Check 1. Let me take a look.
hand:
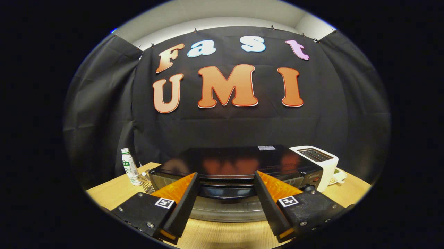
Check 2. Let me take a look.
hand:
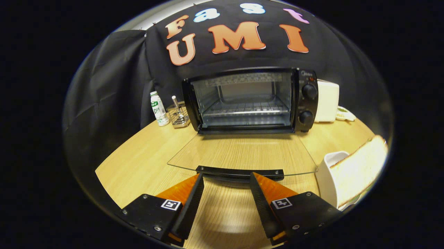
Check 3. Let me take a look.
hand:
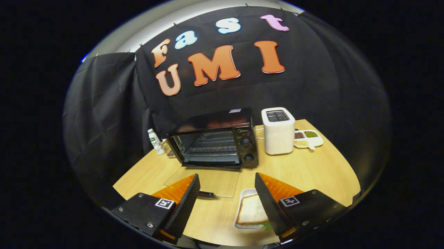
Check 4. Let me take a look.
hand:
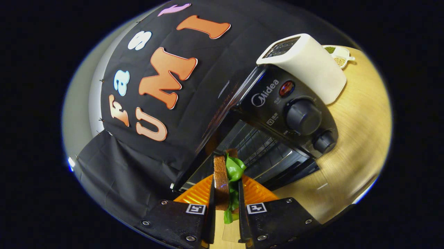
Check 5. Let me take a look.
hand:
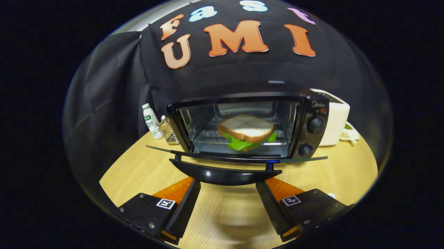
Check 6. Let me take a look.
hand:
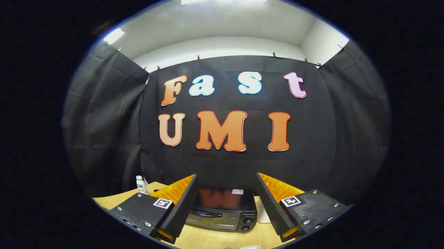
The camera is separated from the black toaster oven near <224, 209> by 27.3 cm.
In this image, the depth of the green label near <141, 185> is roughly 39.3 cm.
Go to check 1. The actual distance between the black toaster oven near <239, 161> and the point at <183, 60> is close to 85.4 cm.
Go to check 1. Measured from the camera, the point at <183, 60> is 64.3 cm away.
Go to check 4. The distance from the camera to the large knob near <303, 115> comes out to 8.0 cm.
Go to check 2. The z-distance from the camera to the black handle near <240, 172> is 14.8 cm.
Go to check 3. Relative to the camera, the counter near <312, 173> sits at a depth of 25.9 cm.
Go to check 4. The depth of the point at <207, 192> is 9.4 cm.
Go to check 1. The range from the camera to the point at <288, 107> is 57.6 cm.
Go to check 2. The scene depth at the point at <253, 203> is 13.2 cm.
